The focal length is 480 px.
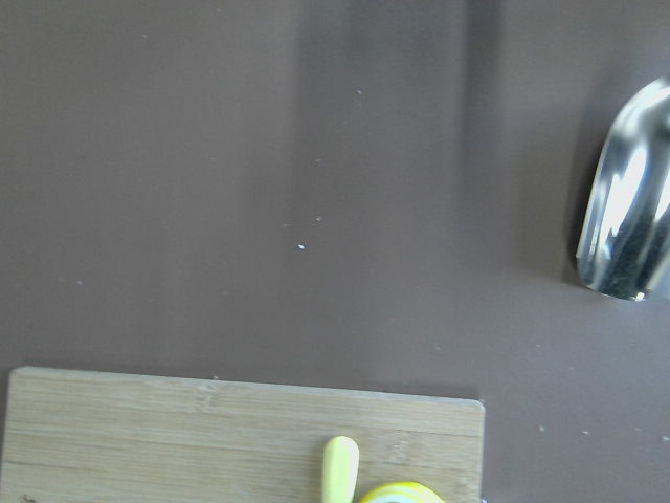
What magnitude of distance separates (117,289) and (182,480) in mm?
141

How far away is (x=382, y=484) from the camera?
314 mm

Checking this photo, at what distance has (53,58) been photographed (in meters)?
0.369

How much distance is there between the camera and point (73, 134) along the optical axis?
364 mm

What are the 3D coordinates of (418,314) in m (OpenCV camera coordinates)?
(0.057, 0.045, 0.337)

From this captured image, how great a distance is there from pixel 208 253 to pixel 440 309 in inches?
6.69

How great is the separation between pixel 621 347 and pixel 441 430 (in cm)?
13.4

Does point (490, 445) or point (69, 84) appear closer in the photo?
point (490, 445)

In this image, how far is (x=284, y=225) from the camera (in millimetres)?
348

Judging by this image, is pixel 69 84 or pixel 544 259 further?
pixel 69 84

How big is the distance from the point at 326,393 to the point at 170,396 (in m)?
0.107

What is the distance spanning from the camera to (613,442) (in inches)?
12.70

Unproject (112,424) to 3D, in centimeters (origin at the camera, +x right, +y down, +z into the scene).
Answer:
(-15.4, 12.0, 33.2)

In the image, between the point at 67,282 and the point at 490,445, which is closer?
the point at 490,445

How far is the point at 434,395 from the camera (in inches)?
13.11

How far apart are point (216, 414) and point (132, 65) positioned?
0.861 ft

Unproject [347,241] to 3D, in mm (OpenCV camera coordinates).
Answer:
(8, -6, 344)

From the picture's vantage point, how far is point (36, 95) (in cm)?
36.9

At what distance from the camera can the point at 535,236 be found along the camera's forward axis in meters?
0.334

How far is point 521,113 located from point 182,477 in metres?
0.341

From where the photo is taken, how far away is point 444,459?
314 mm
